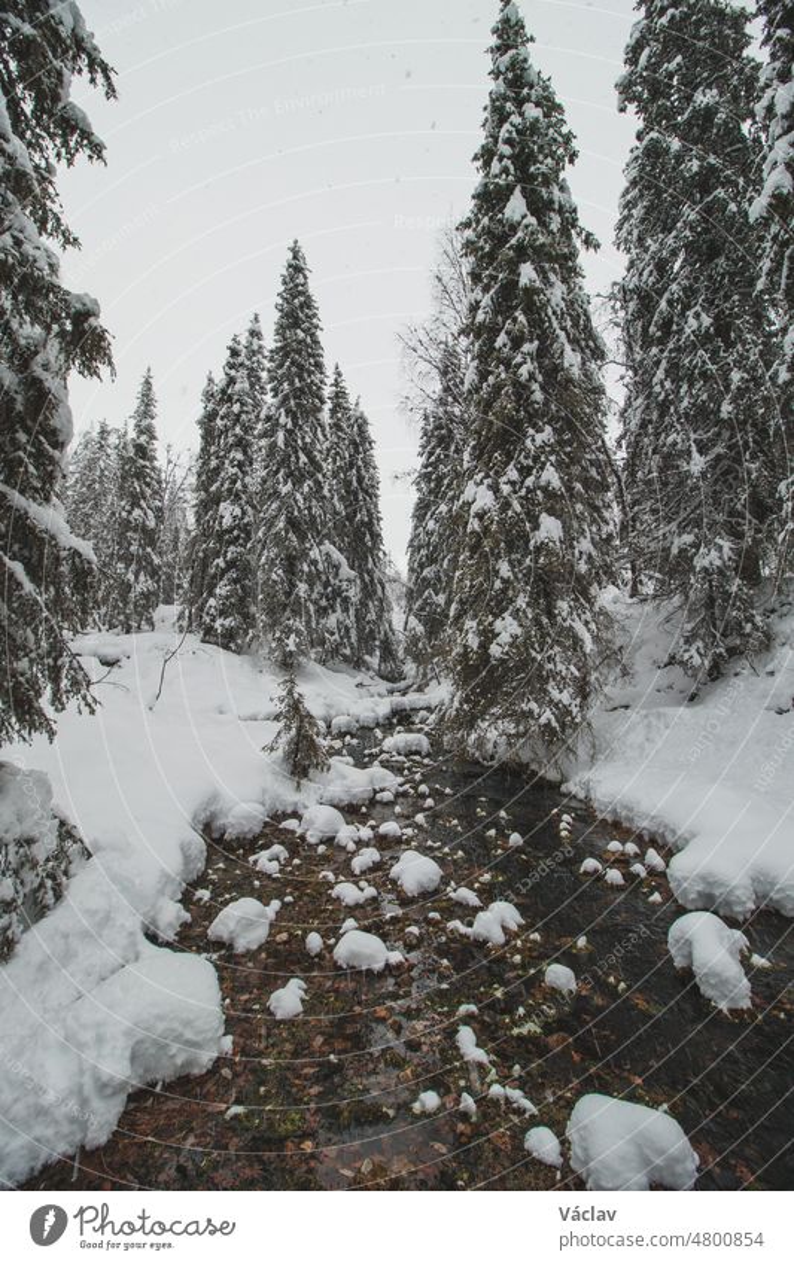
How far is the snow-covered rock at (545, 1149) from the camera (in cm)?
340.2
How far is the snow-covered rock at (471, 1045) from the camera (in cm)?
432.8
